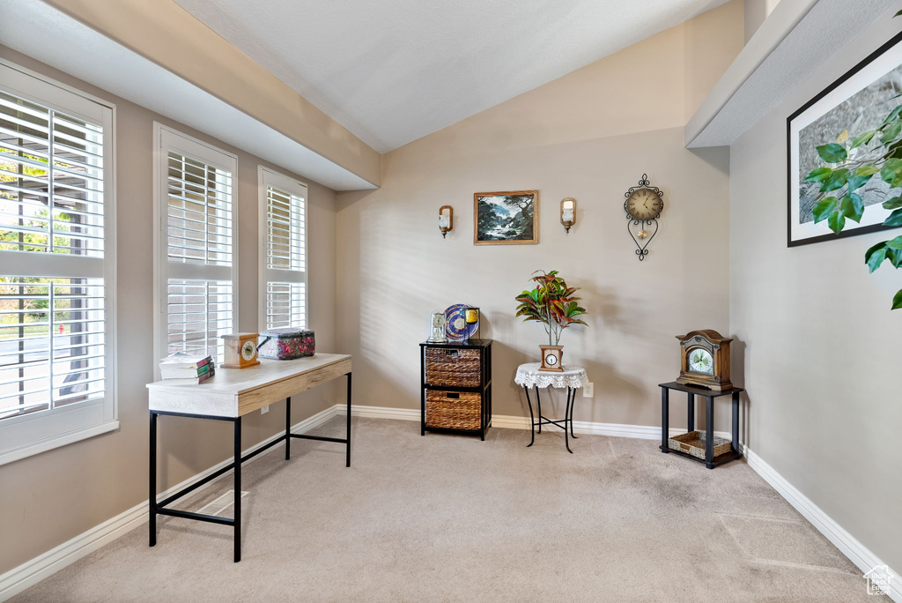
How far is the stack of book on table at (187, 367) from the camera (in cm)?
224.0
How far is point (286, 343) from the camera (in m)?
2.959
